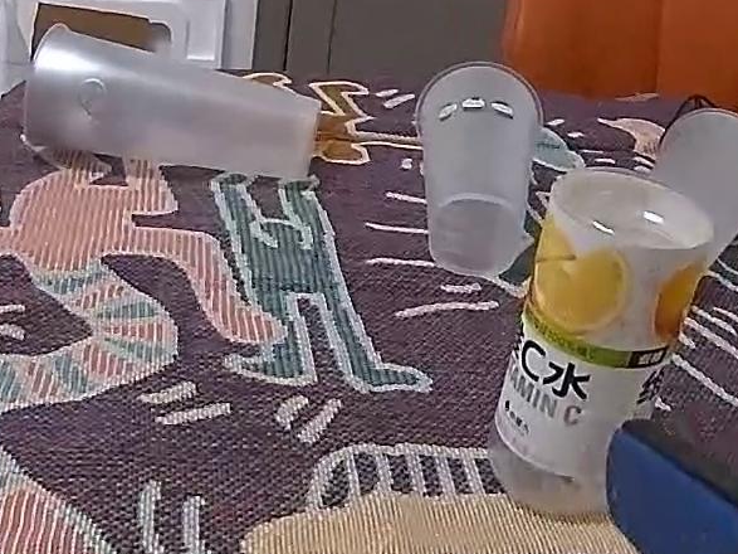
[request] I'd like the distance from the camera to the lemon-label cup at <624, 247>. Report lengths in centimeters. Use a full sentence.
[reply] Seen from the camera, the lemon-label cup at <624, 247> lies at a depth of 29.6 cm.
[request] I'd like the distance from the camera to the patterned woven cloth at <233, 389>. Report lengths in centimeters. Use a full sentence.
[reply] Seen from the camera, the patterned woven cloth at <233, 389> lies at a depth of 40.5 cm.
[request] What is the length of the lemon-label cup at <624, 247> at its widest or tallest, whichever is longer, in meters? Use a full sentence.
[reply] A ruler laid along the lemon-label cup at <624, 247> would read about 0.117 m.
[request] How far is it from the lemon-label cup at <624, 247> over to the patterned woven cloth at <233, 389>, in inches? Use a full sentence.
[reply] From the lemon-label cup at <624, 247> to the patterned woven cloth at <233, 389> it is 7.4 in.
